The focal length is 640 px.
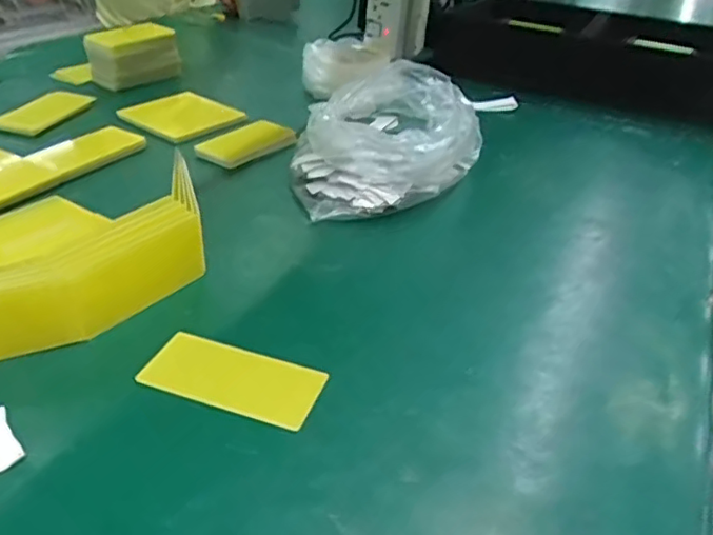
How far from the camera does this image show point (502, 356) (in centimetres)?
55.3

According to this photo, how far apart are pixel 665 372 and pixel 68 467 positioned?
0.474 metres

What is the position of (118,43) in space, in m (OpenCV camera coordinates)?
(-0.382, -0.359, 1.023)

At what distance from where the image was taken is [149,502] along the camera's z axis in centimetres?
41.1

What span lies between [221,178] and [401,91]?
0.321 m

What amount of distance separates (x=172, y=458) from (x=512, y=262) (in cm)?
40.8

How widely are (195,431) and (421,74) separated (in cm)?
69.6

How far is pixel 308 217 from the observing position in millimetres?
741

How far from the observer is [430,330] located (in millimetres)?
586

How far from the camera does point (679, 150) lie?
3.346ft

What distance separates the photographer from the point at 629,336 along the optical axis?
0.583m

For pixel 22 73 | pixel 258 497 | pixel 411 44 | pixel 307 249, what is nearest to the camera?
pixel 258 497

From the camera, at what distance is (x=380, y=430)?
0.486 metres

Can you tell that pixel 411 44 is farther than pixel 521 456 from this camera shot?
Yes

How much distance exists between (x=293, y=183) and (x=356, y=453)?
419 millimetres

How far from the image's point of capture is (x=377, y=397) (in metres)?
0.516

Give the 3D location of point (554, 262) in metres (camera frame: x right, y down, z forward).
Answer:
(0.215, -0.005, 0.693)

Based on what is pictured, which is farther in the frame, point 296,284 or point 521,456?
point 296,284

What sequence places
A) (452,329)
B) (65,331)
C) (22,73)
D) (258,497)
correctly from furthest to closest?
(22,73) > (452,329) > (65,331) > (258,497)

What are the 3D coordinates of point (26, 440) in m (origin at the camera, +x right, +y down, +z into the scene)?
(-0.230, 0.121, 0.445)

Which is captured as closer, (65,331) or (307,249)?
(65,331)

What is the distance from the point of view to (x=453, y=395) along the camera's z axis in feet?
1.719

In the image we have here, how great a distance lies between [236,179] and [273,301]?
284 millimetres
